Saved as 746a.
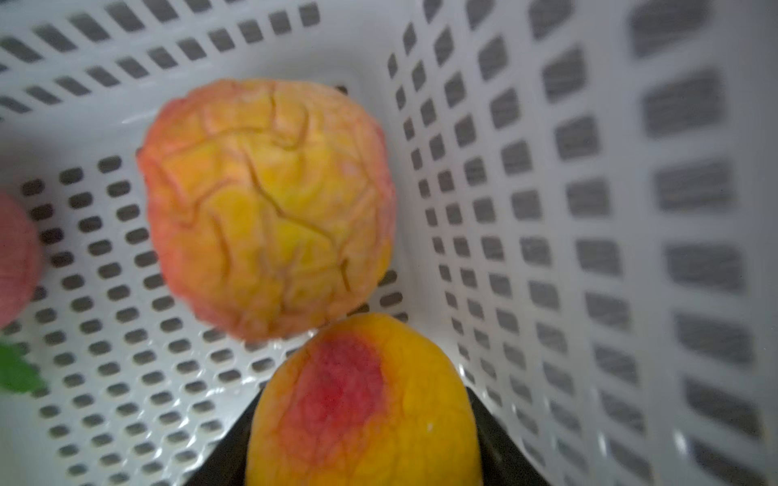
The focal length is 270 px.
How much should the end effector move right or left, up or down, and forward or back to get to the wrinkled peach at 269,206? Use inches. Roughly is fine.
Move 1 inch left, 3 inches up and 0 inches back.
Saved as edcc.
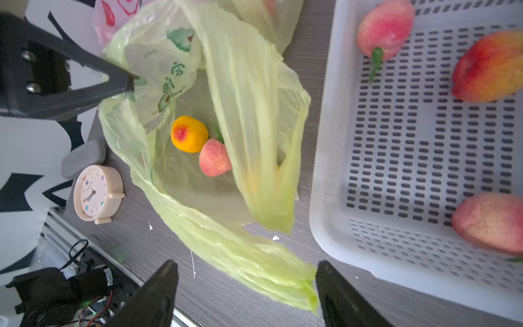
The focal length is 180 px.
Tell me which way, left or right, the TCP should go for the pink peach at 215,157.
From what I can see, left.
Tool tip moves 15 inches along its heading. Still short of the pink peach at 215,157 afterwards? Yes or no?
no
